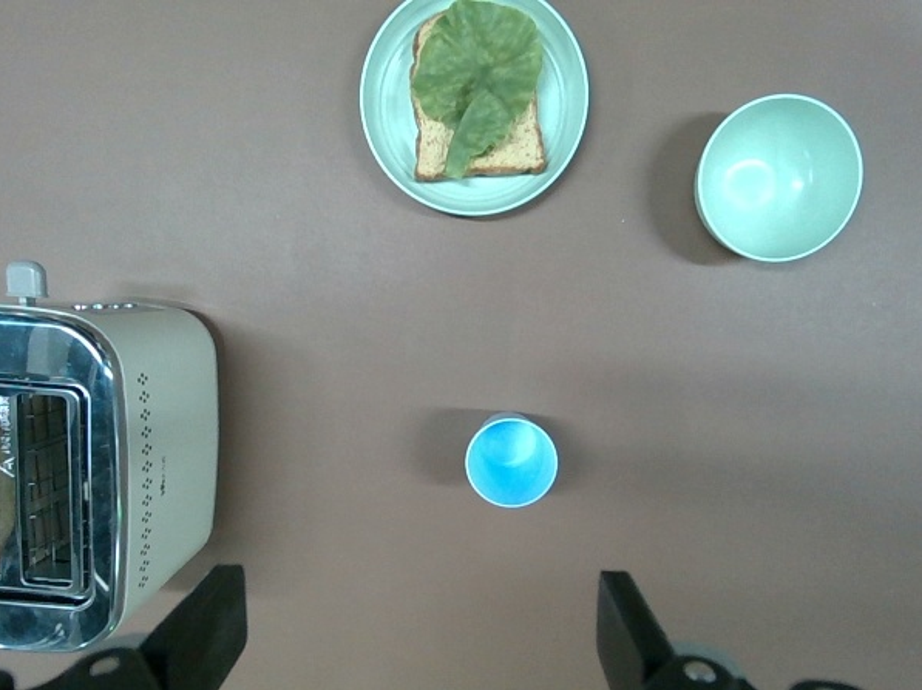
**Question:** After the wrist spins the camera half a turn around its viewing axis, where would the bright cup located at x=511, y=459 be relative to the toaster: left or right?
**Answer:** left

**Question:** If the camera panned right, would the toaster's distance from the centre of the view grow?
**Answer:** yes

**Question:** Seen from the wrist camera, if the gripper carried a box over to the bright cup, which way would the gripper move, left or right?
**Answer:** right

